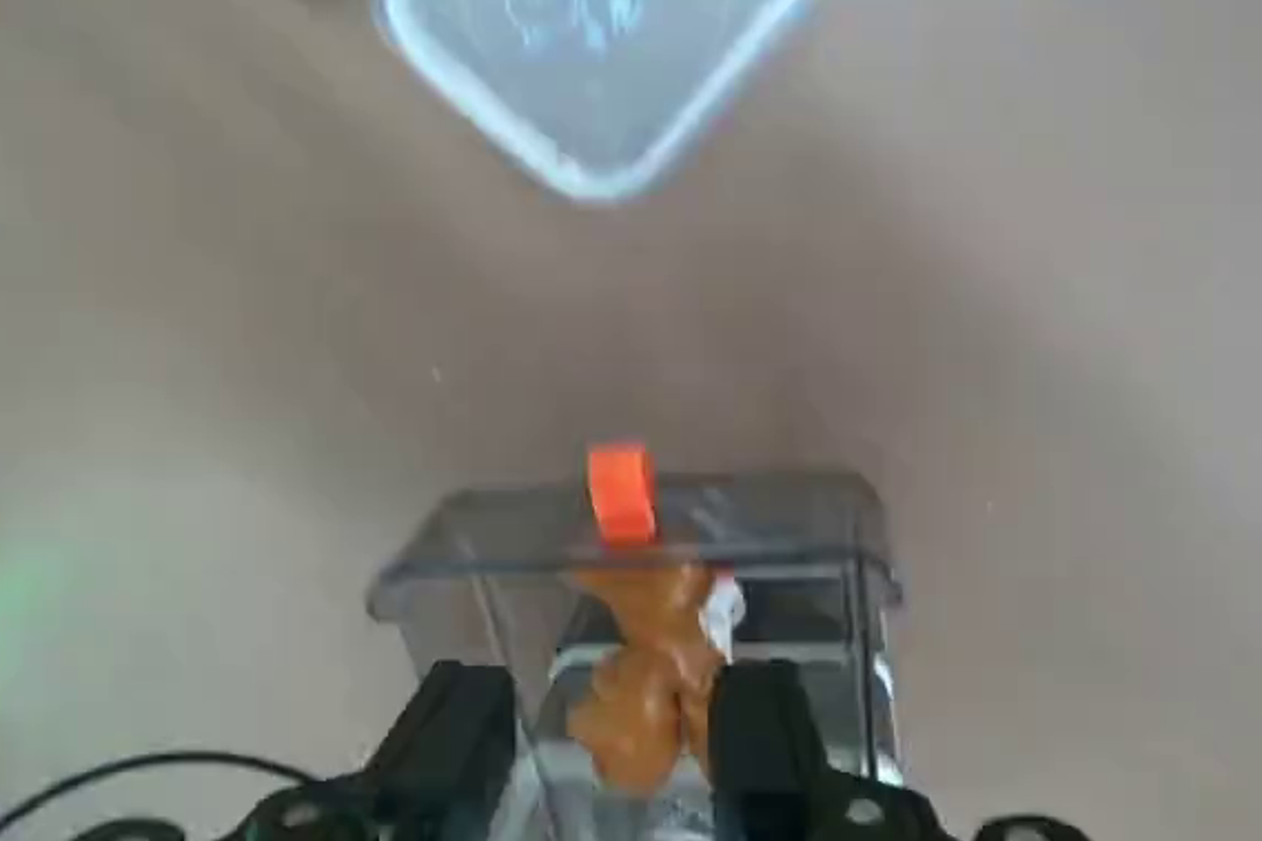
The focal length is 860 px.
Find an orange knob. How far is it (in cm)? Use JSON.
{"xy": [619, 495], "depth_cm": 21.0}
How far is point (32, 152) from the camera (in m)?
0.330
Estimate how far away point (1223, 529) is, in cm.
32.7
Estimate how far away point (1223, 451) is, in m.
0.313
